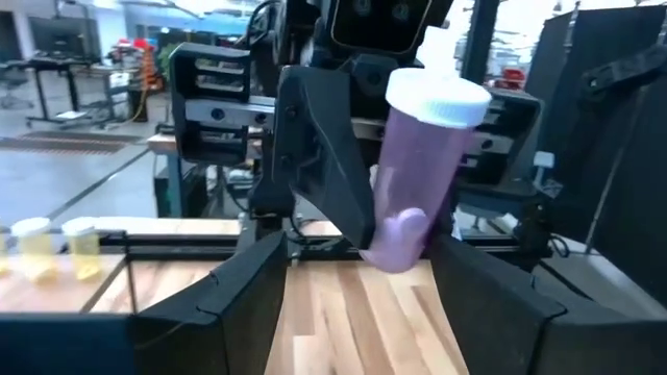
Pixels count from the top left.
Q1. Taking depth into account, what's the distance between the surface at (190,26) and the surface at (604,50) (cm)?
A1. 437.1 cm

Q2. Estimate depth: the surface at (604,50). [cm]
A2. 217.0 cm

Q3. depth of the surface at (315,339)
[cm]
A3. 49.1 cm

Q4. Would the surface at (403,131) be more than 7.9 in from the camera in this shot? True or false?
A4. false

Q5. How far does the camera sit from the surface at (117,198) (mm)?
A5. 2663 mm

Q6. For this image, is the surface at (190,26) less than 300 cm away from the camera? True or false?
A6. false

